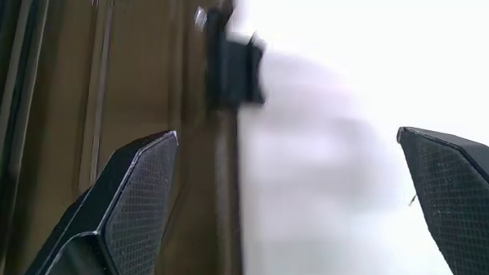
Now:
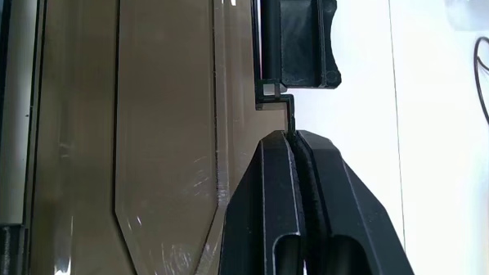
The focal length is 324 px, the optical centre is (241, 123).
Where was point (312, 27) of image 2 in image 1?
moved
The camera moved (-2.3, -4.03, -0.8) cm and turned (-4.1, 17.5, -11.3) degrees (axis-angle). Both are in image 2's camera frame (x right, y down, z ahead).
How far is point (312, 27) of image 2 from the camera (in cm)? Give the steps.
Match in image 1: it moved, so can't triangulate
Depth ≈ 11.1 cm
